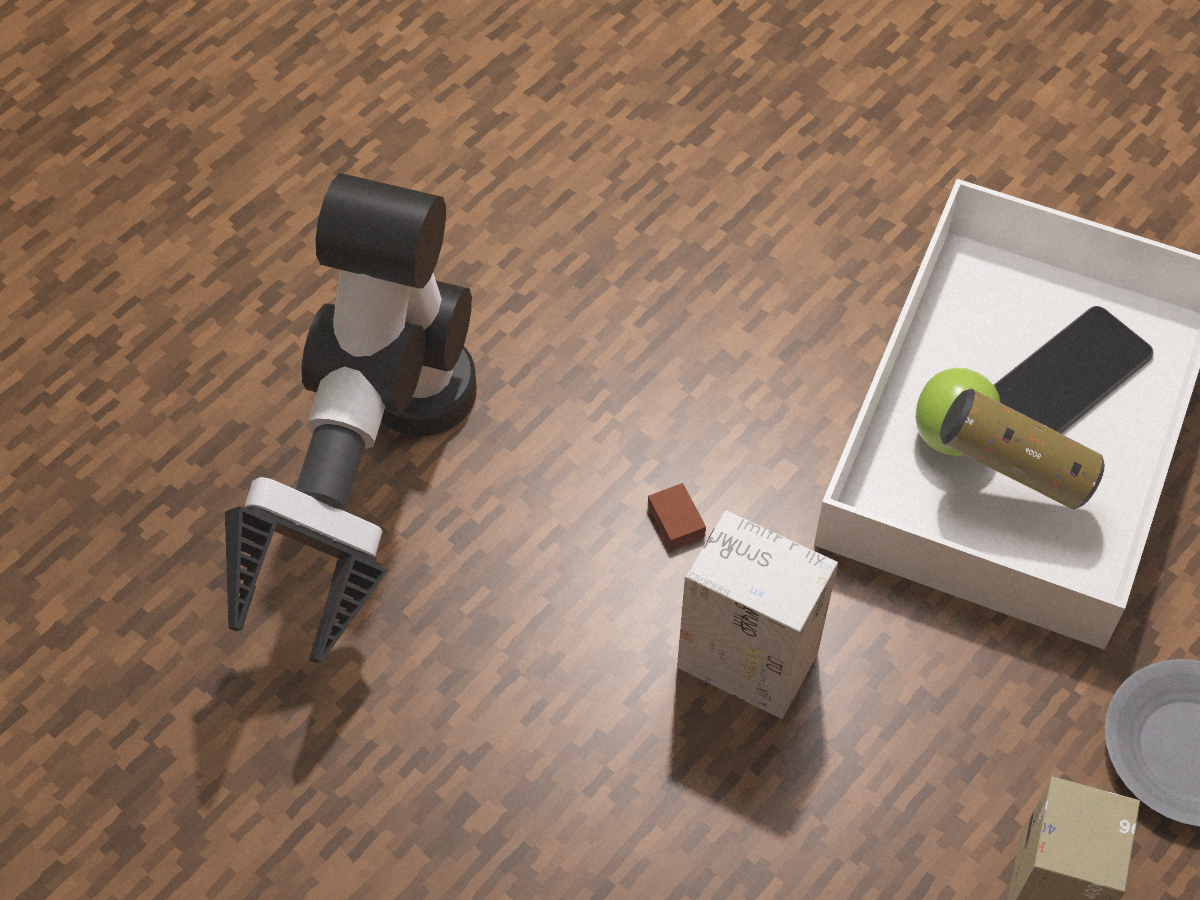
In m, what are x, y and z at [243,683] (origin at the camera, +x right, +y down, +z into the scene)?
(-0.297, 0.195, 1.636)

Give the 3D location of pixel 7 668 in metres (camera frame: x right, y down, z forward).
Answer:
(-0.496, 0.183, 1.642)

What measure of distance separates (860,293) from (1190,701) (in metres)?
0.49

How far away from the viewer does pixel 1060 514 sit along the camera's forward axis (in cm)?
172.3

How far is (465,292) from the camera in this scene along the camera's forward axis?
1.68m

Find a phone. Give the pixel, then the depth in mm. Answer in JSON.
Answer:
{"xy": [1074, 370], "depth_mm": 1795}

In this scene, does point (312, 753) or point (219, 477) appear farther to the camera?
point (219, 477)

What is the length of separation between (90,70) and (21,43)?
0.277ft

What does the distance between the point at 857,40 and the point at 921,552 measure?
0.64 m

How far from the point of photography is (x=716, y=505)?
1730 millimetres

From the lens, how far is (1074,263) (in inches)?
73.00

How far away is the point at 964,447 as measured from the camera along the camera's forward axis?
1.65 m

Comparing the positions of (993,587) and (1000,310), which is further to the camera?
(1000,310)

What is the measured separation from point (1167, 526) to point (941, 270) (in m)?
0.33

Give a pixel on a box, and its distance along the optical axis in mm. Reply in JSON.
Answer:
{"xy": [1075, 845], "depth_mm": 1429}

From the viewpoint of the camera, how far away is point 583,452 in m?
1.76

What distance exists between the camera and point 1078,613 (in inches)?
64.06

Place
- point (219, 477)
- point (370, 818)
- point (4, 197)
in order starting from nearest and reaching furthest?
point (370, 818), point (219, 477), point (4, 197)

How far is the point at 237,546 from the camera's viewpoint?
1.51 metres
